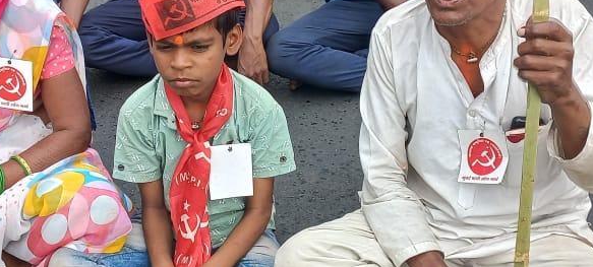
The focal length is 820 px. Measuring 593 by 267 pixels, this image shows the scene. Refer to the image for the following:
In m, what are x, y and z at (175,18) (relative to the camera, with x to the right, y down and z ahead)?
(-0.30, -0.29, 2.06)

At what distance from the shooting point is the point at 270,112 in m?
2.30

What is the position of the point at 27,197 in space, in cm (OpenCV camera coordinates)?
(-76, 18, 231)

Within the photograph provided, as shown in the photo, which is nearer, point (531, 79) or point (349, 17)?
point (531, 79)

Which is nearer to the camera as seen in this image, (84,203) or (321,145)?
(84,203)

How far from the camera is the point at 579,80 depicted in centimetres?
206

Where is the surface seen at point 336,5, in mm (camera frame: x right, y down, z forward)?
(178, -578, 3757)

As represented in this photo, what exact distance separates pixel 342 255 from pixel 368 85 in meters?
0.48

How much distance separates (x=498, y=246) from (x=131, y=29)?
2082 mm

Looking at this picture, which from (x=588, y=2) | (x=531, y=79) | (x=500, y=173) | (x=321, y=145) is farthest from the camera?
(x=588, y=2)

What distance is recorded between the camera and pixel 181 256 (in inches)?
91.0

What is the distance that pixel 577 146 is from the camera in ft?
6.21

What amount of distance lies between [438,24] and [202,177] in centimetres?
75

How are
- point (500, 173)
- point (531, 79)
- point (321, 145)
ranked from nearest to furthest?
point (531, 79) < point (500, 173) < point (321, 145)

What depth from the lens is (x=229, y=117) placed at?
2259mm

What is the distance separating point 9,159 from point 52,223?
238 millimetres

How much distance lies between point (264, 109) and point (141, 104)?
34 cm

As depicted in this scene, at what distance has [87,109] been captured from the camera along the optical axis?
2.51 m

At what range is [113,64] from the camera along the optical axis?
3624 millimetres

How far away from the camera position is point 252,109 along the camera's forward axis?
2286 millimetres

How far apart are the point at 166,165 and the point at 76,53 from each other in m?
0.49

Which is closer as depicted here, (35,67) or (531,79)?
(531,79)

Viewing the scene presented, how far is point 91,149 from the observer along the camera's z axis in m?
2.55
